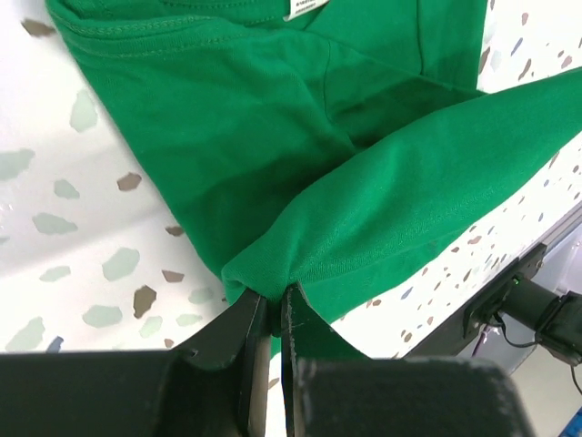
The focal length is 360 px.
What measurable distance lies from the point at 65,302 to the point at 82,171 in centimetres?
6.5

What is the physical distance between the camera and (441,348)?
1.666 feet

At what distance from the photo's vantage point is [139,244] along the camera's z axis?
0.173m

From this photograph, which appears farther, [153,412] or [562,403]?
[562,403]

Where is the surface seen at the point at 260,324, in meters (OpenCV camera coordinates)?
(-0.009, 0.026, 0.091)

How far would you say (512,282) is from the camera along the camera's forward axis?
1.733 feet

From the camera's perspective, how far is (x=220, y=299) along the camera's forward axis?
0.724 ft

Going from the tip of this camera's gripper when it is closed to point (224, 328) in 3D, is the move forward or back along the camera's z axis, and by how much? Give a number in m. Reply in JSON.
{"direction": "back", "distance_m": 0.060}

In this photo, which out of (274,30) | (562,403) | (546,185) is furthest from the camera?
(562,403)

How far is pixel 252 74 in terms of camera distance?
15.7cm

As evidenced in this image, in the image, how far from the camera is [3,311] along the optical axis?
15.0cm

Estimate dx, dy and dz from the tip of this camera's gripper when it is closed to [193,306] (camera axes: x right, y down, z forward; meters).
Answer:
(-0.054, 0.026, 0.063)

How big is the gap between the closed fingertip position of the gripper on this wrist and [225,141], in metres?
0.069

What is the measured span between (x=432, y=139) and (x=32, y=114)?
0.162 m

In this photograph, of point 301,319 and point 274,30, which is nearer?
point 301,319

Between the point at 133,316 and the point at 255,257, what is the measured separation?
103 mm

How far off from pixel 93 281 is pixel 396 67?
0.200 meters

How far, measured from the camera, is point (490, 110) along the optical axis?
0.542 feet

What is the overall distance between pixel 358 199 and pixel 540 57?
29.2cm

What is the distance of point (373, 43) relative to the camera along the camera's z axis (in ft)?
0.637

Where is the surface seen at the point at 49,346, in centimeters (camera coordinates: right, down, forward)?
(-12.0, 6.0, 16.9)

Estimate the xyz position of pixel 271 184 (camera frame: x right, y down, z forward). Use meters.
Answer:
(-0.014, -0.020, 0.189)

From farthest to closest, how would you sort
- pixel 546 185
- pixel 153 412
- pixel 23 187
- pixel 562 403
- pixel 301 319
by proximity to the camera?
pixel 562 403, pixel 546 185, pixel 23 187, pixel 301 319, pixel 153 412

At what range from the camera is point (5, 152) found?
12.7cm

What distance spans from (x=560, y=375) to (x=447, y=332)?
225.7cm

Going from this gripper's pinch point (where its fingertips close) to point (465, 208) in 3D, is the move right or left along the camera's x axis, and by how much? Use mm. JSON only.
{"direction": "right", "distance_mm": 85}

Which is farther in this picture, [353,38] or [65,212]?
[353,38]
